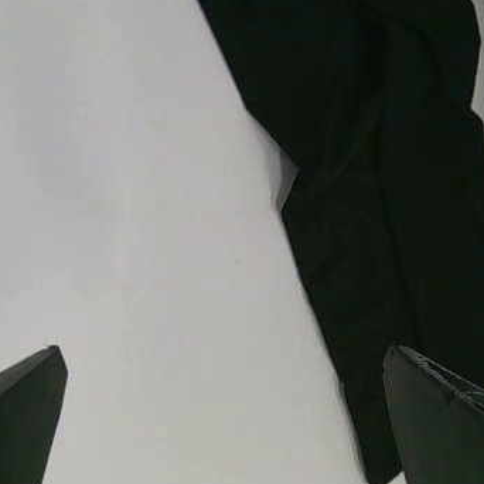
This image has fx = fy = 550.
For the black cloth located at <351, 45>, what's the left/right correction for the gripper in mm? Format: JSON Count right as positive. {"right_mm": 96}
How far must the end effector move forward until its tips are level with the black cloth located at <351, 45> in mm? Format: JSON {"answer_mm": 329}
